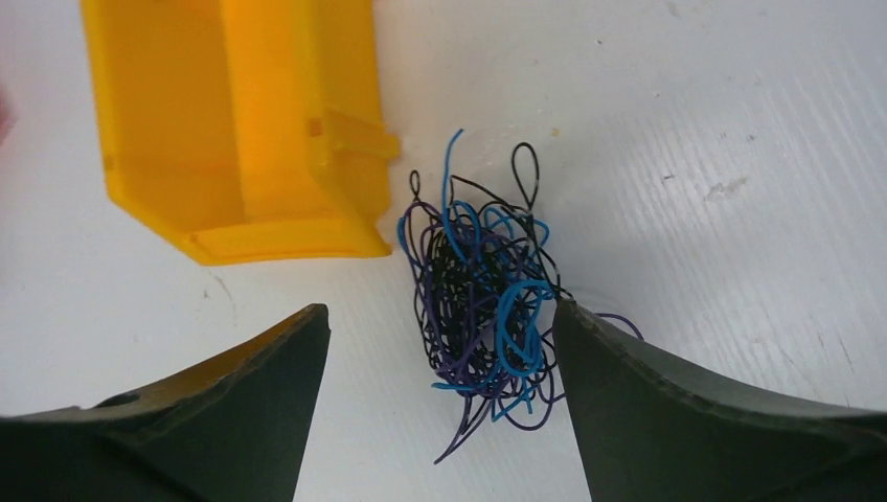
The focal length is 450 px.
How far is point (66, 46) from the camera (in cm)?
31.8
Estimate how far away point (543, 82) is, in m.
0.222
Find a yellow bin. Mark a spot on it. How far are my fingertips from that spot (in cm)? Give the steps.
Where the fingertips would meet: pixel (440, 309), depth ≈ 14.9 cm
Yellow bin: pixel (250, 149), depth ≈ 27.8 cm
Ahead = object depth - fingertip depth = 27.8 - 14.9 = 12.9 cm
Right of the fingertips ≈ -11.8 cm
Down from the fingertips ≈ -8.3 cm
Total distance = √(ahead² + right² + down²) = √(12.9² + (-11.8)² + (-8.3)²) = 19.4 cm
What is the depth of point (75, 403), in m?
0.355
